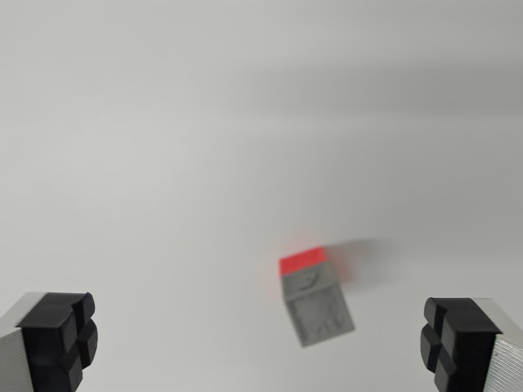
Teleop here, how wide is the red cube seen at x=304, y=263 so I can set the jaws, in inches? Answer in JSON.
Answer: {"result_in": 2.0}
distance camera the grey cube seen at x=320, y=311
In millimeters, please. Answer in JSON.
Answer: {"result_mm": 388}
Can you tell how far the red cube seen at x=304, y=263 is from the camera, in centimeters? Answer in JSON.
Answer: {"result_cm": 45.6}
